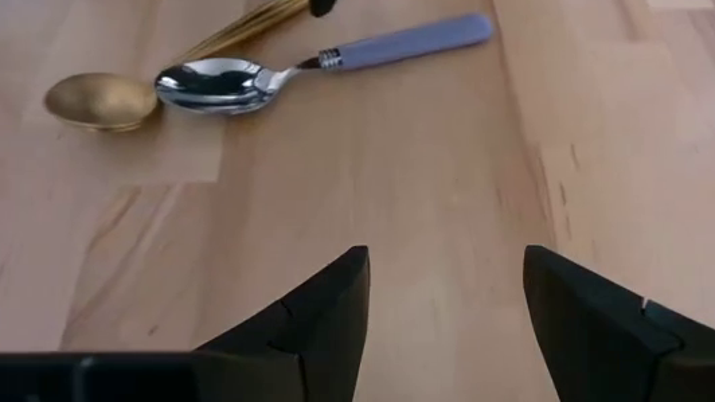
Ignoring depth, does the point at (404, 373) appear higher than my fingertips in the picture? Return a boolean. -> False
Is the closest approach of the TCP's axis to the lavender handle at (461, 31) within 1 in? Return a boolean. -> False
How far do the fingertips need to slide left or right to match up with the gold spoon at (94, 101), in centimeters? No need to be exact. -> Left by 15 cm
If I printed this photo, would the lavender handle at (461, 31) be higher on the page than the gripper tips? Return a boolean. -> True
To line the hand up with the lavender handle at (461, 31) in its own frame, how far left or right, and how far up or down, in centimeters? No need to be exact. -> Right by 1 cm, then up by 5 cm
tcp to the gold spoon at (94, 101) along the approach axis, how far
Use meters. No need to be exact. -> ~0.09 m
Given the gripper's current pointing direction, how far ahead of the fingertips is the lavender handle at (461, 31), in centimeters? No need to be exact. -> ~15 cm
